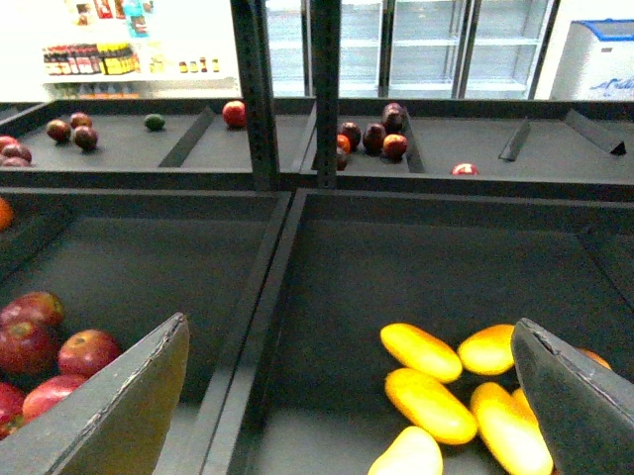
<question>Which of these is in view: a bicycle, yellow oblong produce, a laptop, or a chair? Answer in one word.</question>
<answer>Produce</answer>
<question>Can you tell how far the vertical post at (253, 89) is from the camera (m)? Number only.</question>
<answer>0.768</answer>
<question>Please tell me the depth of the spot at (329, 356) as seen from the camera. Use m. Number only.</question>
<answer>0.583</answer>
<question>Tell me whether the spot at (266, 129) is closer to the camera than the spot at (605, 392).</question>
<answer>No.</answer>
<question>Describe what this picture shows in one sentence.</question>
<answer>A gripper's two fingers reach over dark, divided display bins holding scattered red and yellow produce, with bottles and shelving in the background.</answer>
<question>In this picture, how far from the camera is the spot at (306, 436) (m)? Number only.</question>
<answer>0.477</answer>
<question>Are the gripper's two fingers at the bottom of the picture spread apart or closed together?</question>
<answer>The two fingers are spread apart.</answer>
